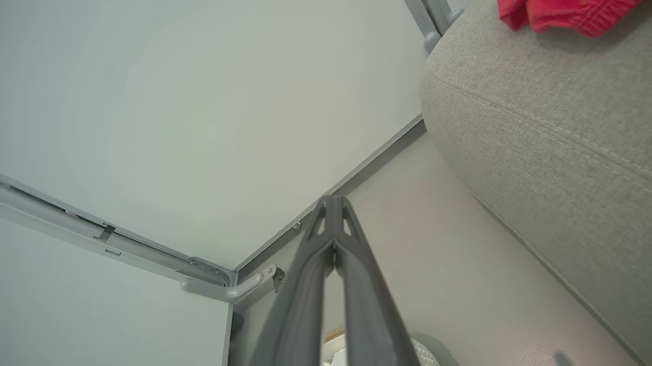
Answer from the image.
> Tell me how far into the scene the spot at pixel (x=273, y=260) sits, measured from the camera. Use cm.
92.0 centimetres
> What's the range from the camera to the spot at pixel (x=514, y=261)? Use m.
0.426 metres
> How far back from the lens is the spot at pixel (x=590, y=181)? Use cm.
16.2 centimetres
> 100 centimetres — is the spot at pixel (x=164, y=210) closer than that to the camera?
yes
